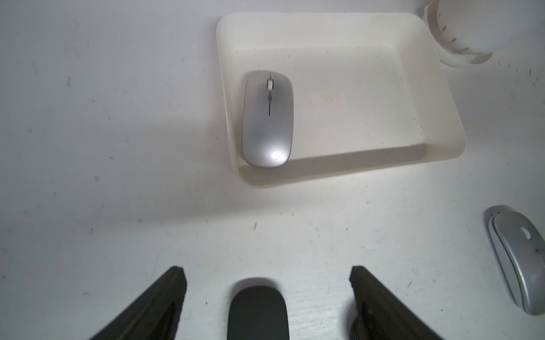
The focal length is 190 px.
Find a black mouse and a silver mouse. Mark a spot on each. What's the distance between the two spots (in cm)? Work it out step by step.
Black mouse: at (258, 313), depth ≈ 18.5 cm
Silver mouse: at (267, 111), depth ≈ 21.0 cm
Difference in the image plane ≈ 19.0 cm
Depth difference = 21.0 - 18.5 = 2.5 cm
Distance = √(difference in the image plane² + depth difference²) = √(19.0² + 2.5²) = 19.2 cm
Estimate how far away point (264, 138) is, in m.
0.203
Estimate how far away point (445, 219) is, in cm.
24.3
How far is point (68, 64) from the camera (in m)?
0.219
